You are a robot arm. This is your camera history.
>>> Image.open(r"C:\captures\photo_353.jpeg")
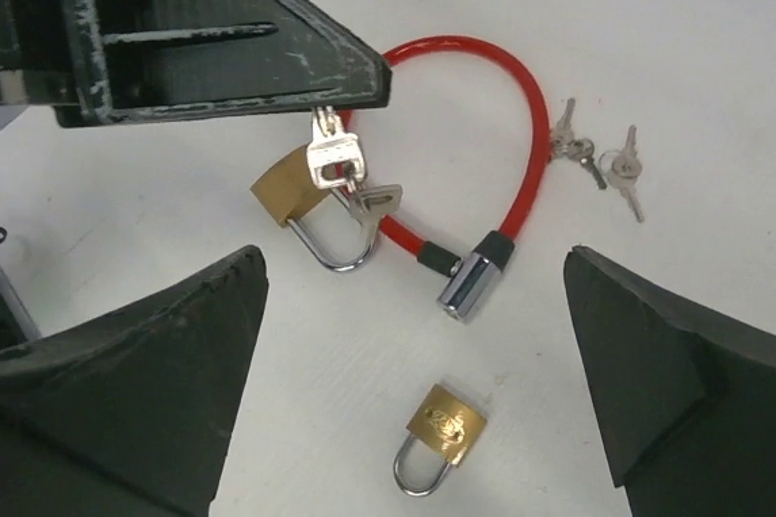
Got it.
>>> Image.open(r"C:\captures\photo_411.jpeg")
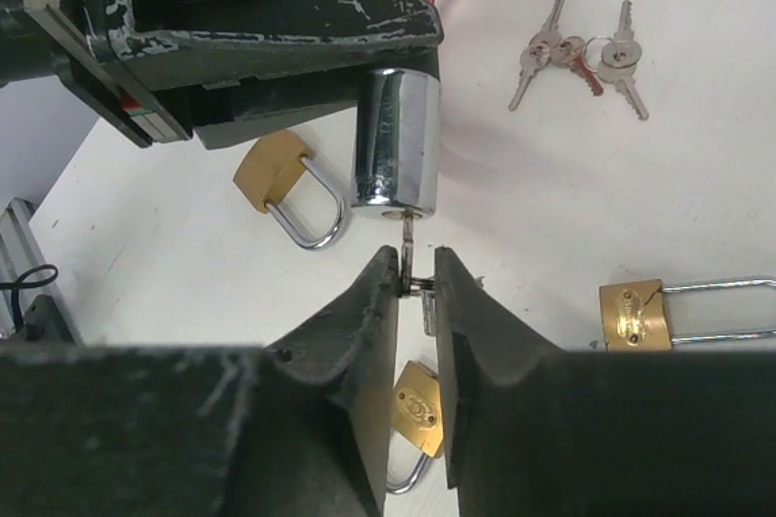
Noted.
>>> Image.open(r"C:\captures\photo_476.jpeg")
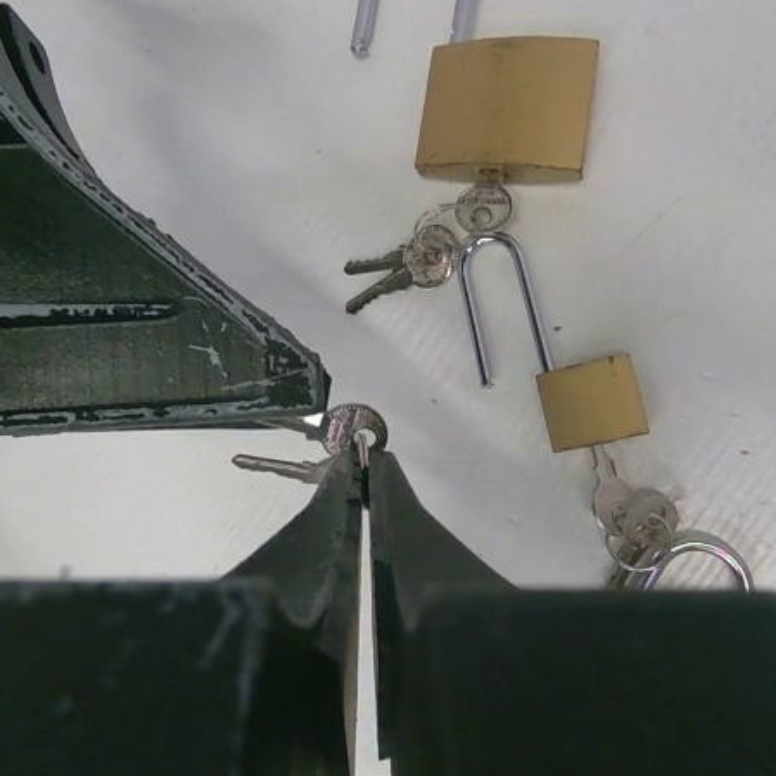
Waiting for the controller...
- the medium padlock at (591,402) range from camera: 0.209 meters
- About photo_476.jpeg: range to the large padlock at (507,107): 0.221 meters
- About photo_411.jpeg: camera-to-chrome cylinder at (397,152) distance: 0.146 meters
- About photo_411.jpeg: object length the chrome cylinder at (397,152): 0.039 meters
